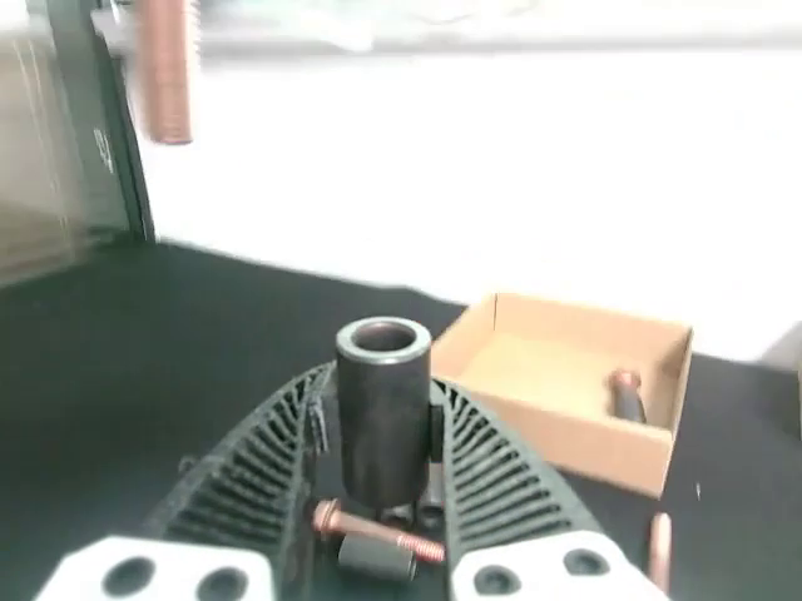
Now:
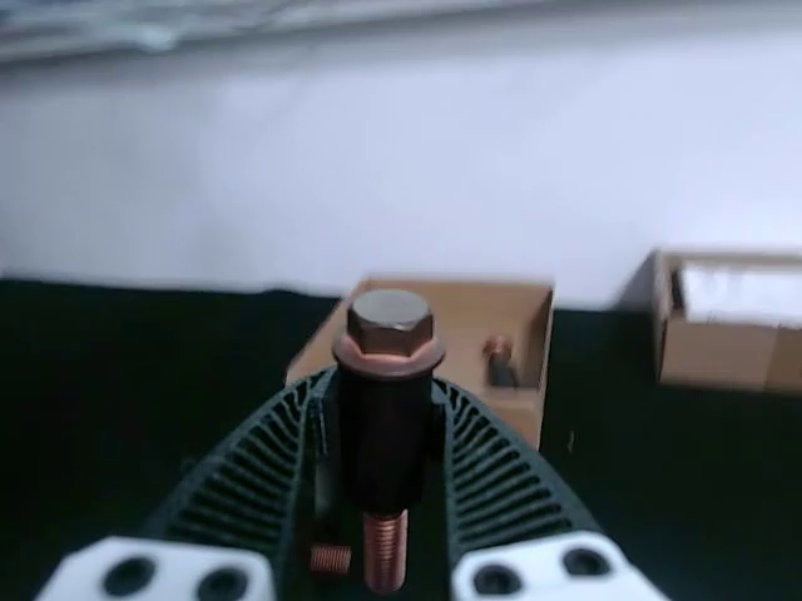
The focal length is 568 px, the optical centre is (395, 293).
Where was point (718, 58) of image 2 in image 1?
out of view
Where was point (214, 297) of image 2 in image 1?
[344, 286]
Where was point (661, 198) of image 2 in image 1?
out of view
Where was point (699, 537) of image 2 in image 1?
out of view
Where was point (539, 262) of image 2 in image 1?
[681, 302]
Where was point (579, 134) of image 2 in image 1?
[749, 176]
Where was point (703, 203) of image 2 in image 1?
out of view
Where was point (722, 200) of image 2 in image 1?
out of view
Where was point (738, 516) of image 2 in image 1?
out of view
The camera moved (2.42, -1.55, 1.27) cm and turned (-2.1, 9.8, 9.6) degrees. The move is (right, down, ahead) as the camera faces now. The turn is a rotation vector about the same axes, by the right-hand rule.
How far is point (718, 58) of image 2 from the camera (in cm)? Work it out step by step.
Same point in image 1: out of view, so can't triangulate
Estimated depth ≈ 38.6 cm
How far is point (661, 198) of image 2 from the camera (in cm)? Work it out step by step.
Same point in image 1: out of view, so can't triangulate
Estimated depth ≈ 43.5 cm
